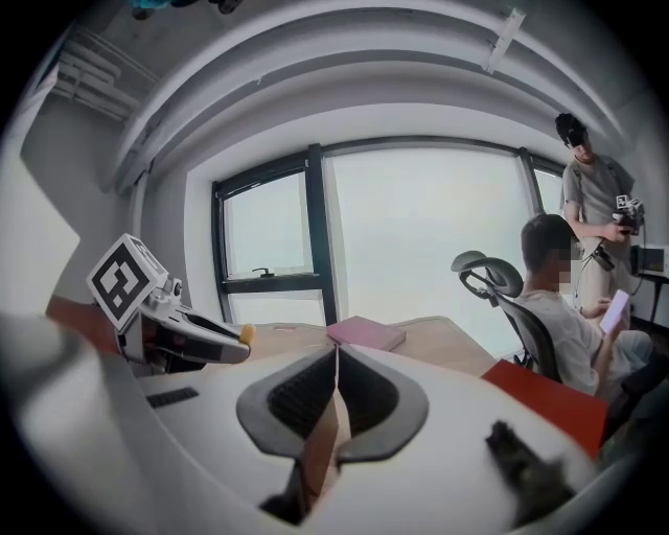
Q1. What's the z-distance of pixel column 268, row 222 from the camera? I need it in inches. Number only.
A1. 43.3

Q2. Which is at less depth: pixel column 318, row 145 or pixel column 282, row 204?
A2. pixel column 318, row 145

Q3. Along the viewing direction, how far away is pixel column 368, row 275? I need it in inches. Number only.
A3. 40.0

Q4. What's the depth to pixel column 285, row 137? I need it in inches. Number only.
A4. 31.2

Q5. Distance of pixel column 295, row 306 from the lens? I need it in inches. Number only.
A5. 42.9

